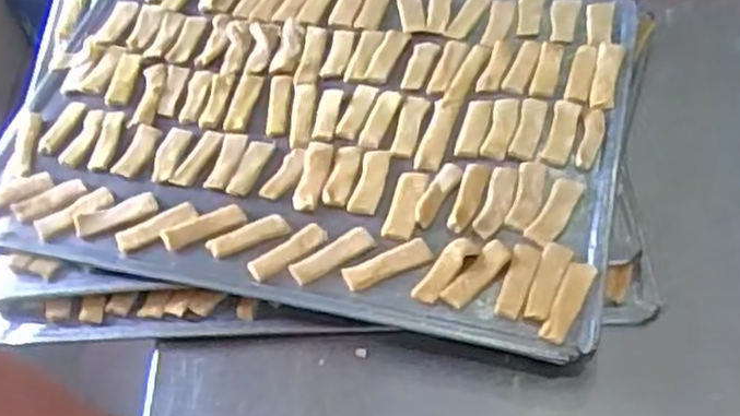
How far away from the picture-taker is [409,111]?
61.3cm

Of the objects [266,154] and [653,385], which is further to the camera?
[266,154]

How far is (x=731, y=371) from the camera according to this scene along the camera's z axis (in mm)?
485

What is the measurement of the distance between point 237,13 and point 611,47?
313mm

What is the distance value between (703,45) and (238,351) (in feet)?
1.464

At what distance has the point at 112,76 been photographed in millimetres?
665

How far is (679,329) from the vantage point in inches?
20.01

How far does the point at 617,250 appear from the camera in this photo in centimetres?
53.0

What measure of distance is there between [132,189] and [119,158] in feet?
0.126

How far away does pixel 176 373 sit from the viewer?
0.514 m

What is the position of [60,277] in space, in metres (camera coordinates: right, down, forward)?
(-0.215, 0.049, 0.552)

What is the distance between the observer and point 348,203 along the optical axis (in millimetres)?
564

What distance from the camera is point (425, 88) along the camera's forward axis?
0.626 metres

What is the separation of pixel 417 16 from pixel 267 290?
0.282 metres

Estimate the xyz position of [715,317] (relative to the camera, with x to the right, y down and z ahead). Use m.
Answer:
(0.218, 0.069, 0.515)

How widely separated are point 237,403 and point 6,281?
194 mm

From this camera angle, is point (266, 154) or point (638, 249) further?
point (266, 154)

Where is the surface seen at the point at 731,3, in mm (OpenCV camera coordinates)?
(307, -173, 703)

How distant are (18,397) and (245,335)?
20.5 centimetres

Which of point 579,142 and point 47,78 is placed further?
point 47,78

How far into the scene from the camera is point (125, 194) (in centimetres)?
58.4

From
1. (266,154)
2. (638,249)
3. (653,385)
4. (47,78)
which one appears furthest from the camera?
(47,78)

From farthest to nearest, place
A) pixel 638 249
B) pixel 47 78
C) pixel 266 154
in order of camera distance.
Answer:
pixel 47 78 → pixel 266 154 → pixel 638 249
